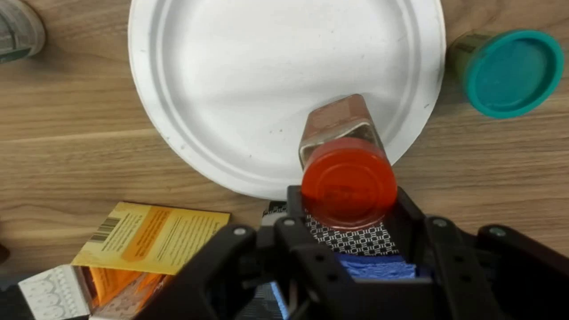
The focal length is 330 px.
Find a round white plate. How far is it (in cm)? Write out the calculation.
Location: (242, 62)
Endpoints: (141, 99), (436, 99)
Apparent span = 436 - 141 = 295 px
Actual span ~ 21.9 cm
Distance from the camera = focal length * actual span / apparent span = 330 * 21.9 / 295 = 24.5 cm
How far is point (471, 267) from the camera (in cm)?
9.3
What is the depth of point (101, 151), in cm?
29.6
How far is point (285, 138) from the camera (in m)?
0.27
